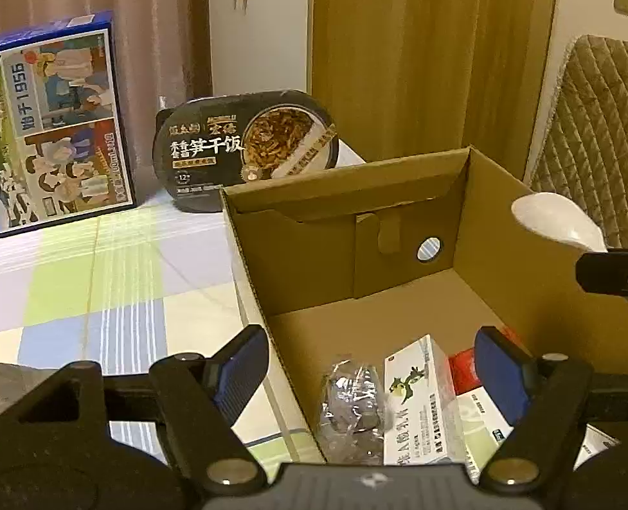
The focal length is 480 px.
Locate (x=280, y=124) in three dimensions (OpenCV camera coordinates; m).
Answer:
(-0.038, -0.141, 0.512)

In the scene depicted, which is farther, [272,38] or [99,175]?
[272,38]

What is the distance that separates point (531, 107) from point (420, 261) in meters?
0.612

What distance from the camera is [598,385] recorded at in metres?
0.084

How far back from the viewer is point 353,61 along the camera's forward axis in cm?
66.0

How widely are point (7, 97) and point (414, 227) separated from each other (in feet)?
1.422

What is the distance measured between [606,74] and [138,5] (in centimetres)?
116.9

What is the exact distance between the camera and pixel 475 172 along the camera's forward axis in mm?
372

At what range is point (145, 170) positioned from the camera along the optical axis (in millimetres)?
618

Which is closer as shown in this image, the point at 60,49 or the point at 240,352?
the point at 240,352

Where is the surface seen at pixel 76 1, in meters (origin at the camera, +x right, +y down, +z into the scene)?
(-0.682, -0.674, 1.080)

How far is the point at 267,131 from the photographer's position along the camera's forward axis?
20.15 inches

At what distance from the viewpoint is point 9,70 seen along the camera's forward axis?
397 millimetres

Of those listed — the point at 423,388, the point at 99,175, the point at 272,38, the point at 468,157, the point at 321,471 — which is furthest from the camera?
the point at 272,38

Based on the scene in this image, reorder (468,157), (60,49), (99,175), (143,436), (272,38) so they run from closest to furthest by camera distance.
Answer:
(143,436), (468,157), (60,49), (99,175), (272,38)

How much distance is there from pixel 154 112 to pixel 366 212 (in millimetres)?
1166

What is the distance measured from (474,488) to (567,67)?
0.834m

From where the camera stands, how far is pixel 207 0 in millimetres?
1183

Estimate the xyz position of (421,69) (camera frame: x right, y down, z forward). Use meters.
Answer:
(0.167, -0.294, 0.710)

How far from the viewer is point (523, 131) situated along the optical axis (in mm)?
878

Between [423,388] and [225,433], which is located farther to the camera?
[423,388]

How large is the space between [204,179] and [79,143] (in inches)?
5.88

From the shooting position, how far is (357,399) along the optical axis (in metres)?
0.249
